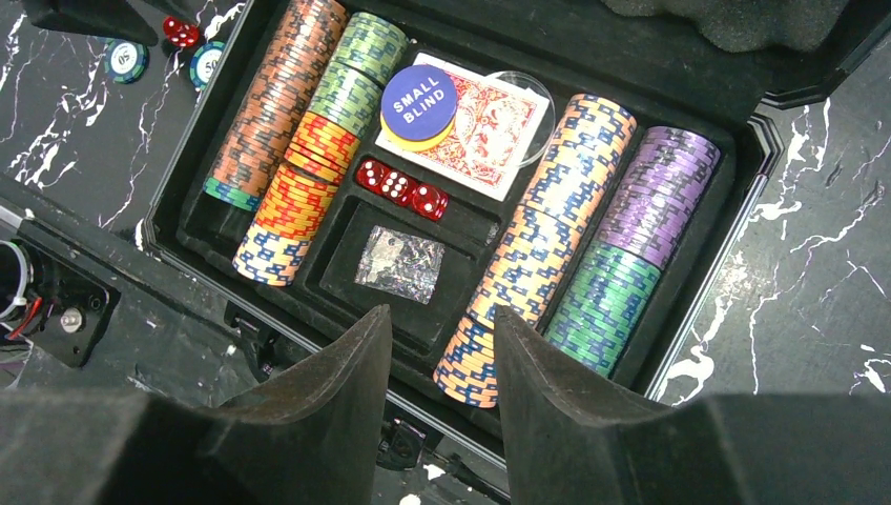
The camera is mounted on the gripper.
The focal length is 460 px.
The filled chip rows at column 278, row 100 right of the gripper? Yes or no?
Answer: No
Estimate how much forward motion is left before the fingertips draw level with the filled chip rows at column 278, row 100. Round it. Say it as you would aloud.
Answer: Eighteen centimetres
